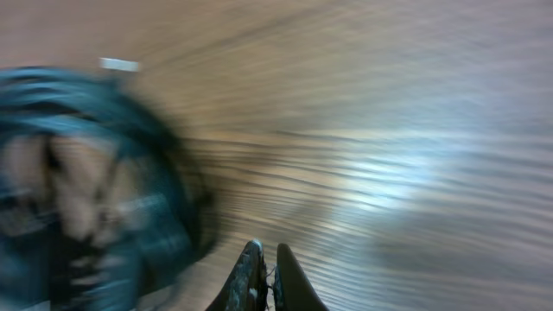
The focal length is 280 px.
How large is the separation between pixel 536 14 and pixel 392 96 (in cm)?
8.7

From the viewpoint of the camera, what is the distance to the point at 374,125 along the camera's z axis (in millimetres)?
193

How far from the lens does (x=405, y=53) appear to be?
190mm

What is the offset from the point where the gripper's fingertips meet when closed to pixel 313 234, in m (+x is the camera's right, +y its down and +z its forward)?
(0.028, 0.023, 0.106)

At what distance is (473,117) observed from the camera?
0.549 feet

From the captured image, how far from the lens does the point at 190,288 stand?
0.24 meters

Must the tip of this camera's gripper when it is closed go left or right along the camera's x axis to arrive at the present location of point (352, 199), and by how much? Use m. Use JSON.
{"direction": "right", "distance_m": 0.054}

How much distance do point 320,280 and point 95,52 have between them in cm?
38.4

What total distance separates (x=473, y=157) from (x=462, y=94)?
0.04 meters

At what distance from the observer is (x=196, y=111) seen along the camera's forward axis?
268 millimetres

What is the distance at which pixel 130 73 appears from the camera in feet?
1.05

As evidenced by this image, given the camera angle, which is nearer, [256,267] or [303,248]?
[256,267]

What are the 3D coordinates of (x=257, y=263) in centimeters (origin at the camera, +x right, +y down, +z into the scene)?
(-0.4, 3.0, 7.6)

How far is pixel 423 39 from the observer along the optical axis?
0.610ft

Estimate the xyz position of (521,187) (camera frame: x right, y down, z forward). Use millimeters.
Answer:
(136, 19, 153)

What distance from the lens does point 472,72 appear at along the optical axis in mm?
171

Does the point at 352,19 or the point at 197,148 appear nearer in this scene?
the point at 352,19

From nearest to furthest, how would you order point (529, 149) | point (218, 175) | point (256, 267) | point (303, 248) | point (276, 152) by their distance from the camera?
point (256, 267) → point (529, 149) → point (303, 248) → point (276, 152) → point (218, 175)

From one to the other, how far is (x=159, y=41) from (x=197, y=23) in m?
0.05

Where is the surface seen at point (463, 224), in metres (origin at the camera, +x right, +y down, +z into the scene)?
(0.111, 0.041, 0.162)

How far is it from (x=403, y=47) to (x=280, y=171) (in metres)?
0.12

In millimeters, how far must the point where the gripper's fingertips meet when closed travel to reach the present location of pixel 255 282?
29

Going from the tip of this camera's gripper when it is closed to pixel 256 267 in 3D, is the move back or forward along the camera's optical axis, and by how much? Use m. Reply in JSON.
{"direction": "back", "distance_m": 0.022}

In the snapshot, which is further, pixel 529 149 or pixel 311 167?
pixel 311 167

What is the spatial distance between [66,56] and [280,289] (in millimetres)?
476

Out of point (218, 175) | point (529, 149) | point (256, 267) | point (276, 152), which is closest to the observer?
point (256, 267)

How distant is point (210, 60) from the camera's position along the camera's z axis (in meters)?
0.27
